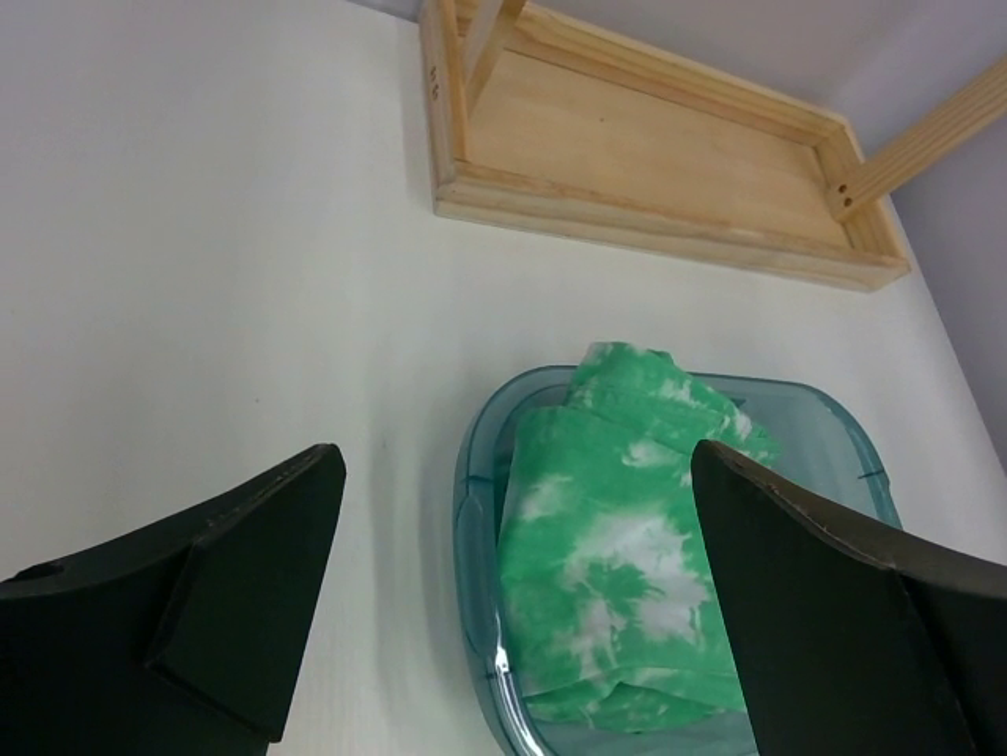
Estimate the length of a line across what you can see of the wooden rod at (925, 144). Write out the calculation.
Actual span ≈ 4.9 cm
Opposite edges: (912, 126), (938, 160)
Span in the image = √((938 − 912)² + (160 − 126)²) = 43 px
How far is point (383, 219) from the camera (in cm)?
48.7
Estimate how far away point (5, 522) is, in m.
0.31
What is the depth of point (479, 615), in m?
0.32
